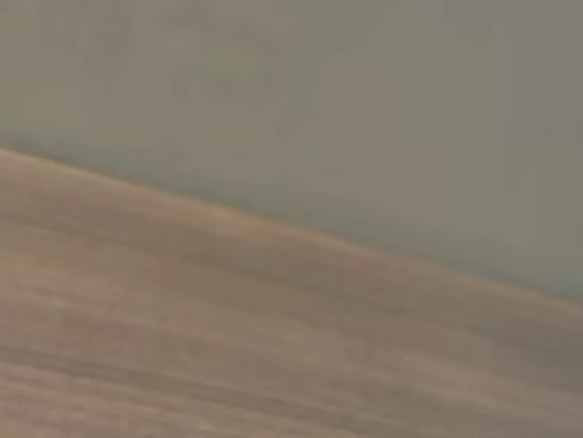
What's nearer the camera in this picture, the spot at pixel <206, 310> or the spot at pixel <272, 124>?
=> Comparing how far the spot at pixel <206, 310> and the spot at pixel <272, 124> are from the camera, the nearer is the spot at pixel <206, 310>.
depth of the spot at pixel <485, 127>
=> In camera coordinates, the spot at pixel <485, 127> has a depth of 0.659 m.
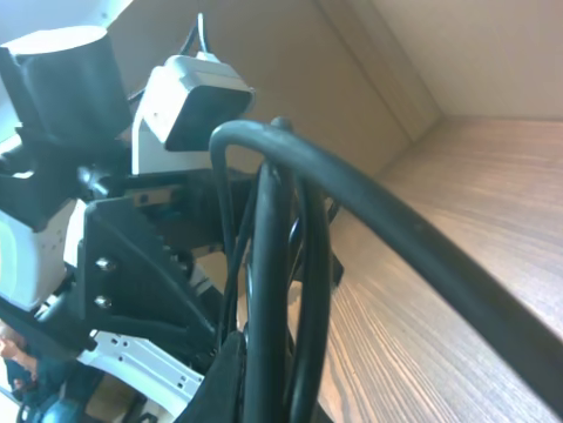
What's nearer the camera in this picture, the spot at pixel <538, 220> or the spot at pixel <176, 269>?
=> Comparing how far the spot at pixel <538, 220> and the spot at pixel <176, 269> are from the camera, the nearer is the spot at pixel <176, 269>.
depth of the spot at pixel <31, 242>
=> In camera coordinates, the spot at pixel <31, 242> has a depth of 0.323 m.
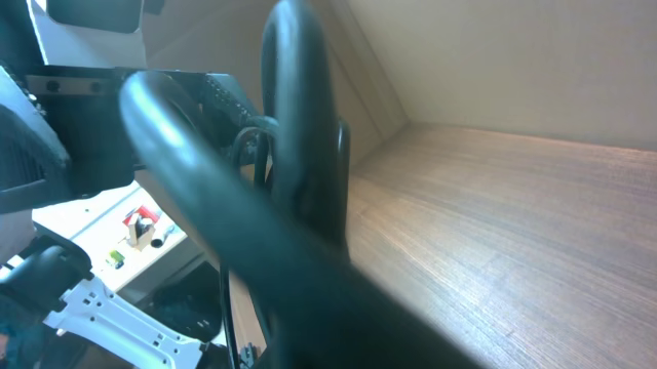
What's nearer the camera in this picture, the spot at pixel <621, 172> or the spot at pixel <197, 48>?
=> Comparing how far the spot at pixel <621, 172> and the spot at pixel <197, 48> are from the camera, the nearer is the spot at pixel <621, 172>.
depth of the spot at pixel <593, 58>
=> In camera coordinates, the spot at pixel <593, 58> has a depth of 0.512 m.
